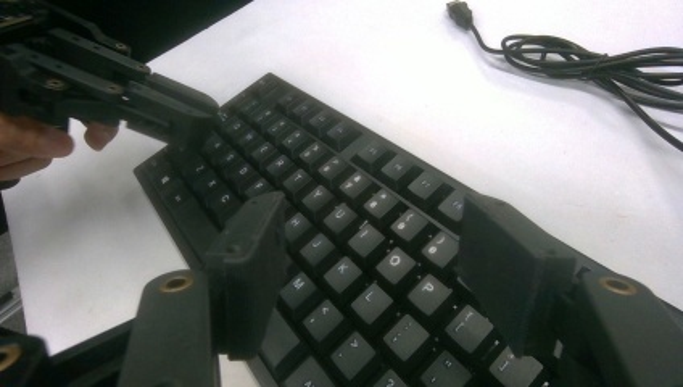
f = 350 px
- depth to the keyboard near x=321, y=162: 20 cm
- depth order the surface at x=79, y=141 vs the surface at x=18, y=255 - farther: the surface at x=79, y=141
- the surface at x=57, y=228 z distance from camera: 25 cm
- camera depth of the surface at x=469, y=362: 13 cm
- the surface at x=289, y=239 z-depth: 17 cm
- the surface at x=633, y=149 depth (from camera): 19 cm
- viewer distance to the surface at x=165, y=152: 25 cm
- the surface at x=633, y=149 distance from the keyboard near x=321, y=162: 17 cm
